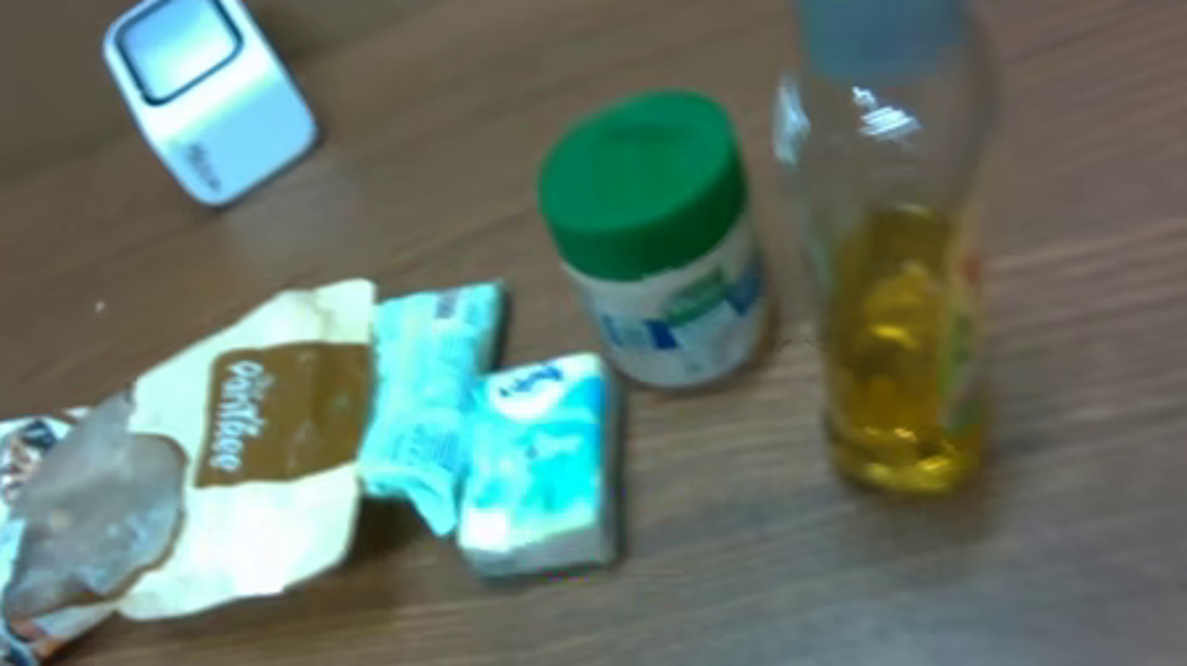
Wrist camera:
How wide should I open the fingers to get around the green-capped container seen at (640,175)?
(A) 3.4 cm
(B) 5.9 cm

B

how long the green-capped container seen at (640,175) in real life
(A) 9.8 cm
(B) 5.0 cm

A

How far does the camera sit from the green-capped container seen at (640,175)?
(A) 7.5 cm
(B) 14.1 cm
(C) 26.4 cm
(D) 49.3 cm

C

